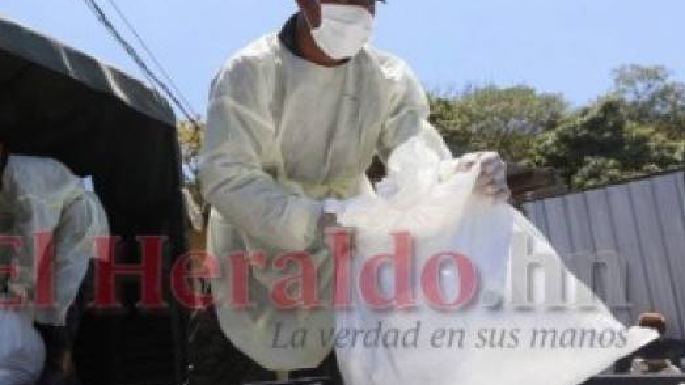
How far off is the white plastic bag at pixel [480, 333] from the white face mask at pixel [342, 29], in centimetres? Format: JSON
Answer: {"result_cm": 91.3}
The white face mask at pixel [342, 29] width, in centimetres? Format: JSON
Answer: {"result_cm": 15.9}
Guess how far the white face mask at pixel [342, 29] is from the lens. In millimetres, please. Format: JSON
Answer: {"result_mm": 2059}
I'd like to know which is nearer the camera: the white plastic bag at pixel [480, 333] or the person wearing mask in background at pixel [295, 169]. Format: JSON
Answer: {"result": "white plastic bag"}
